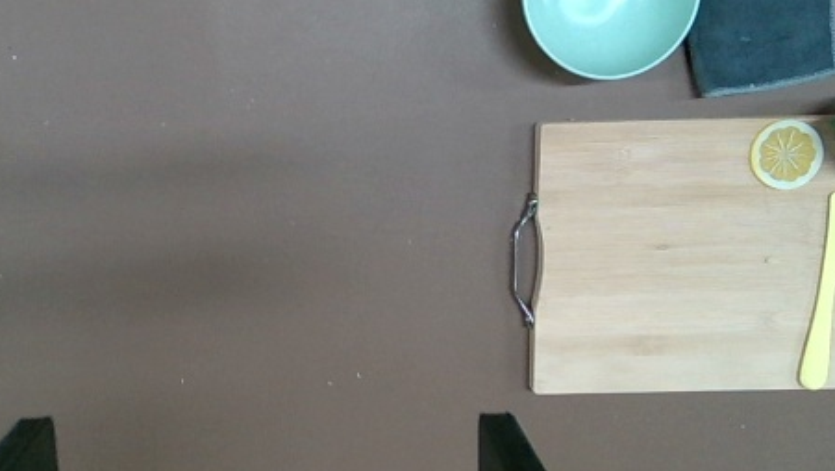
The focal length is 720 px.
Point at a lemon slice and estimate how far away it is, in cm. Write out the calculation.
Location: (787, 149)
Endpoints: (750, 153), (822, 153)
Apparent size = 822 − 750 = 72 px
Real size ≈ 6.0 cm
Distance from the camera = focal length × real size / apparent size = 720 × 6.0 / 72 = 60.0 cm
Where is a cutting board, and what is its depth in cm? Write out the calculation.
Location: (676, 282)
Endpoints: (718, 119), (718, 390)
Apparent size = 390 − 119 = 271 px
Real size ≈ 23.6 cm
Distance from the camera = focal length × real size / apparent size = 720 × 23.6 / 271 = 62.7 cm
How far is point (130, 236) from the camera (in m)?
0.617
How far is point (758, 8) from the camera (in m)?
0.578
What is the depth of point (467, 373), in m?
0.631
